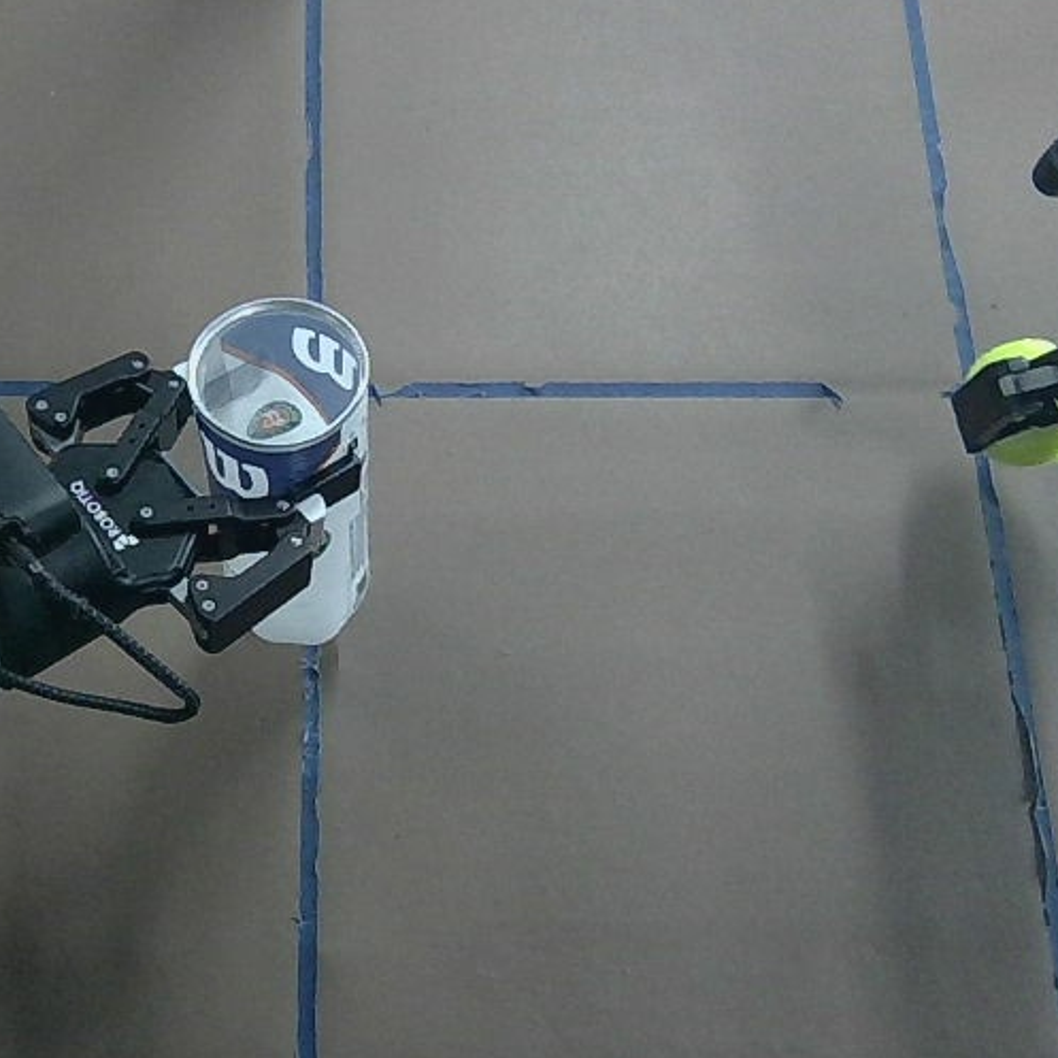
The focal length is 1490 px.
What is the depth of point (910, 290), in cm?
92.8
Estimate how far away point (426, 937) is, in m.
0.784
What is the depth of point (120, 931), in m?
0.786
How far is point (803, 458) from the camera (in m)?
0.887
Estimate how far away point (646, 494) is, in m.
0.876
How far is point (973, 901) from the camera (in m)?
0.790
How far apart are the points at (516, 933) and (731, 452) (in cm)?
31.3
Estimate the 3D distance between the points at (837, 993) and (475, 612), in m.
0.278
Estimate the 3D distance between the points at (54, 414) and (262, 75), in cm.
42.5
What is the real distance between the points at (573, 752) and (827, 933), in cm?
16.2
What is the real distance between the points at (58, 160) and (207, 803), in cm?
42.8
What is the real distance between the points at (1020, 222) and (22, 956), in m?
0.746
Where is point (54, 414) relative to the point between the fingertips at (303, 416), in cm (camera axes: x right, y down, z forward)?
-10.8, 0.2, -2.6
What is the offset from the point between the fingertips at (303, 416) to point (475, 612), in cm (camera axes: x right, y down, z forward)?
9.3, 9.4, 17.6
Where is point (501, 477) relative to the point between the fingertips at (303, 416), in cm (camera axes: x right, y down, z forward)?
11.1, 1.6, 20.6
